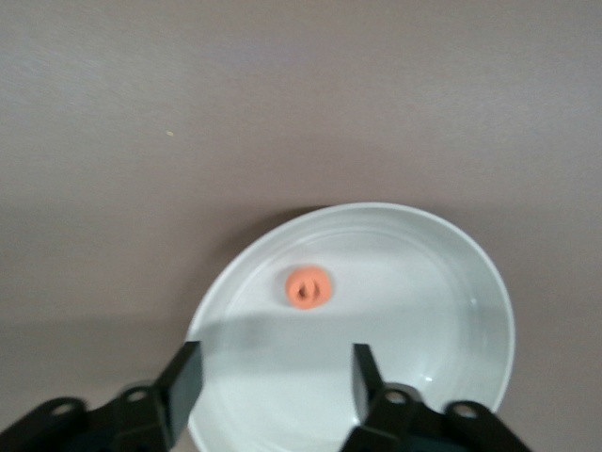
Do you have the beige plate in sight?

Yep

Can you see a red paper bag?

Nope

